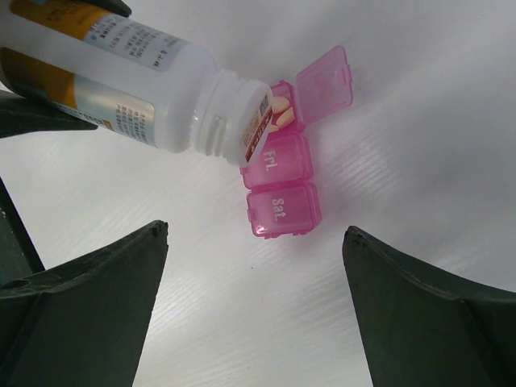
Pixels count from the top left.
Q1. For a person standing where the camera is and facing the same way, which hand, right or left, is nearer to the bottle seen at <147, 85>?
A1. left

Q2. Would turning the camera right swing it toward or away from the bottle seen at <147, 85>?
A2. away from

